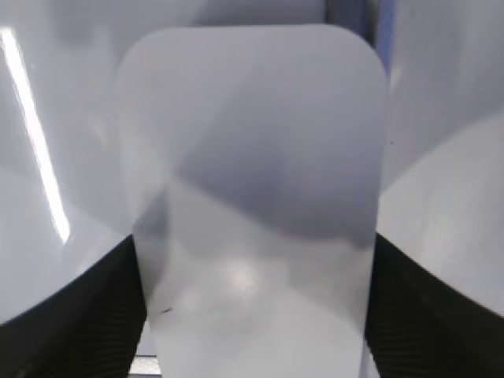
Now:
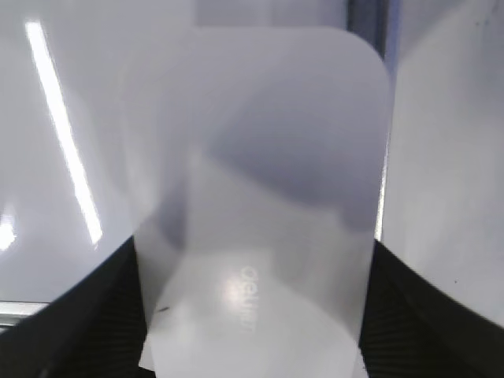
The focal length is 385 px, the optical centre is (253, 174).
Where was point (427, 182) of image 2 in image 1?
[430, 188]
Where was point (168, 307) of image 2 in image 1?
moved
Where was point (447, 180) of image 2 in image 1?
[456, 186]
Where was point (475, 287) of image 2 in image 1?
hidden
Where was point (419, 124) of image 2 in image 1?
[421, 111]
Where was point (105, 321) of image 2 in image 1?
on the gripper
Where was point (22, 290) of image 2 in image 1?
out of view
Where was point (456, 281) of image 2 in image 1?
hidden
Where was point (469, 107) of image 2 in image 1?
[487, 87]
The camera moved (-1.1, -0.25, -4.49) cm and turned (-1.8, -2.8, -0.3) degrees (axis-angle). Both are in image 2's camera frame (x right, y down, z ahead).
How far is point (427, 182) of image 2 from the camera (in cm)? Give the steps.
In image 1: (430, 188)
Lens distortion: small
With the camera's turn undone = (430, 188) rotated by (1.8, 2.8, 0.3) degrees = (453, 177)
Parallax in x = 453 - 427 = 26 px
Pixels from centre = 453 - 253 = 200 px
Depth = (focal length · move right - pixels from centre · move ahead) / parallax = (385 · (-1.1) - 200 · (-4.49)) / 26 = (-423.5 - (-898)) / 26 = 474.5 / 26 = 18.2 cm
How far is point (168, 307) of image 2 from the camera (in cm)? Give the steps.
In image 1: it moved, so can't triangulate
Depth by eye ≈ 10.3 cm
